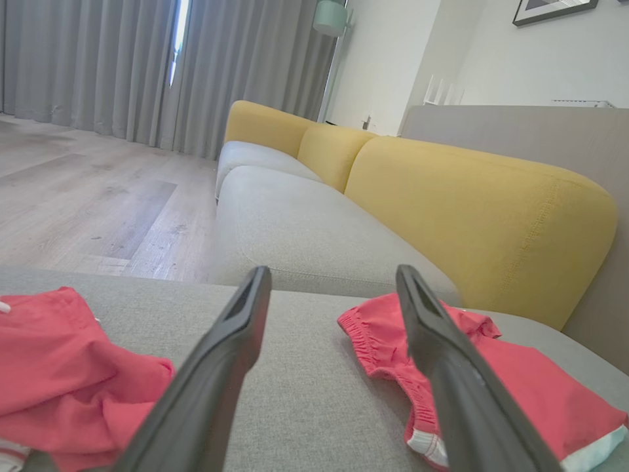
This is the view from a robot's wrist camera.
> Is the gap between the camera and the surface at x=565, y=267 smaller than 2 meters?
yes
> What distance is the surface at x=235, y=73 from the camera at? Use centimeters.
That's 321.6 centimeters.
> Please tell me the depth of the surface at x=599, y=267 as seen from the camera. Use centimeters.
Roughly 75.4 centimeters from the viewpoint.
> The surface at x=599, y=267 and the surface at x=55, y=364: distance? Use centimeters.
Straight line: 104.0 centimeters.
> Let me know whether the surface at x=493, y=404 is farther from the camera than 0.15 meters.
no
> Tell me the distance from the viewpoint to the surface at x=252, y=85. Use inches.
Somewhere near 129.6 inches.
